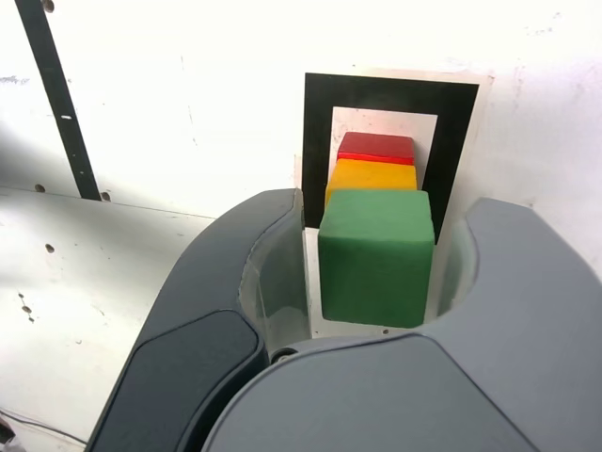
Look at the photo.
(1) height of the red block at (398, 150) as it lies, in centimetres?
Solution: Roughly 3.7 centimeters.
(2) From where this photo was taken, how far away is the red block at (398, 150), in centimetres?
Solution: Roughly 20.3 centimeters.
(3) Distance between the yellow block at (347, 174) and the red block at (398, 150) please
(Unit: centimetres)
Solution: Roughly 3.9 centimeters.
